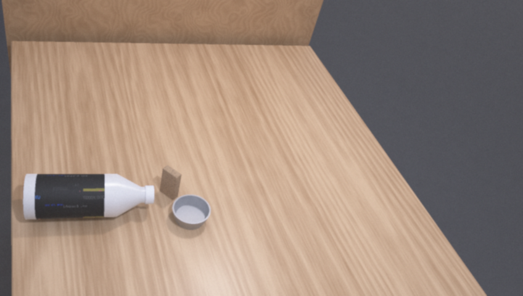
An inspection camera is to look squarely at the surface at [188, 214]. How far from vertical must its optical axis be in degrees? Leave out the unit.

0

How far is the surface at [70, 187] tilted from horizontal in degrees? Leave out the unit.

21

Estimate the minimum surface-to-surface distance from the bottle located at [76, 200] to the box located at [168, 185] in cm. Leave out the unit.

2.8

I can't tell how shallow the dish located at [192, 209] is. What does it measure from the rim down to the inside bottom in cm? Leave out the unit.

1.9

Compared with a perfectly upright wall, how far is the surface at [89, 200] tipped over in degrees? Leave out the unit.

37

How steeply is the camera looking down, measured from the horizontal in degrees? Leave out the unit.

40

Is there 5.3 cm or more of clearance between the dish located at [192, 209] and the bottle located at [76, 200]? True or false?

False

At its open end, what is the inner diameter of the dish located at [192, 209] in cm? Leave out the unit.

5.9

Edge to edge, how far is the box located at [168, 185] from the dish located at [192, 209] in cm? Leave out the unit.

1.5

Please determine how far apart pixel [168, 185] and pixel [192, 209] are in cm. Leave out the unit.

5.8

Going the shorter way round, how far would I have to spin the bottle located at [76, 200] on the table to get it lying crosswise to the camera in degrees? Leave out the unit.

13

